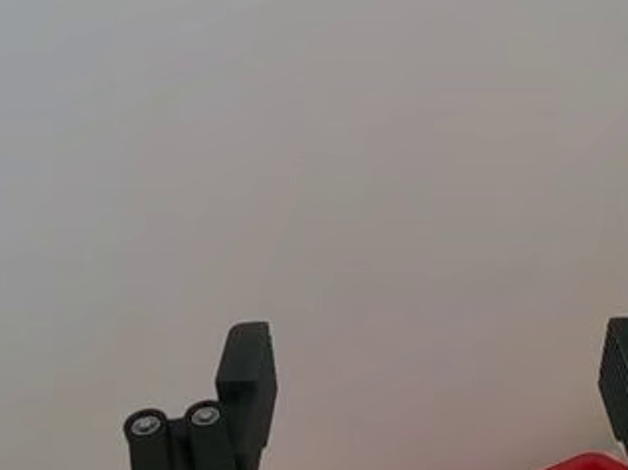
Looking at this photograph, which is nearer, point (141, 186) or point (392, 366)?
point (141, 186)

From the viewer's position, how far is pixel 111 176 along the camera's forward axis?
372mm

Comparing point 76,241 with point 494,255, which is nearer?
point 76,241

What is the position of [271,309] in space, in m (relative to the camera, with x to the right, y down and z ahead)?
(-0.022, 0.040, 0.422)

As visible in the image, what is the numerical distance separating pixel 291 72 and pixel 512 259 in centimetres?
19.4

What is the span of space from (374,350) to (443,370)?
0.186 ft

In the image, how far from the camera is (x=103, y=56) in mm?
359

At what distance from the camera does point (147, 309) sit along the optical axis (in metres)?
0.39

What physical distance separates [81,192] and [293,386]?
0.15 metres

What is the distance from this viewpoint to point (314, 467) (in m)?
0.45

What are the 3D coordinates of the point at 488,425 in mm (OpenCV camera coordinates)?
(119, 130, 514)

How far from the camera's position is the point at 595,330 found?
0.55 metres

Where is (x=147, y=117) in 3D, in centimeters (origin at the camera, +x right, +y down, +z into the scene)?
(-7.5, -5.3, 37.3)

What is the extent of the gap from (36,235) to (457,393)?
0.27m

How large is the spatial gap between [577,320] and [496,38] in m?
0.21

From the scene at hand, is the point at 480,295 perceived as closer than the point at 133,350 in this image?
No

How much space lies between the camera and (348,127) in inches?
16.49

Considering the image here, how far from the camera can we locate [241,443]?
0.16 m

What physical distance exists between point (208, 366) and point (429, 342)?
0.14 meters

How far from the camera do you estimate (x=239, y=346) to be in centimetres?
17.5

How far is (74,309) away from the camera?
0.38 meters
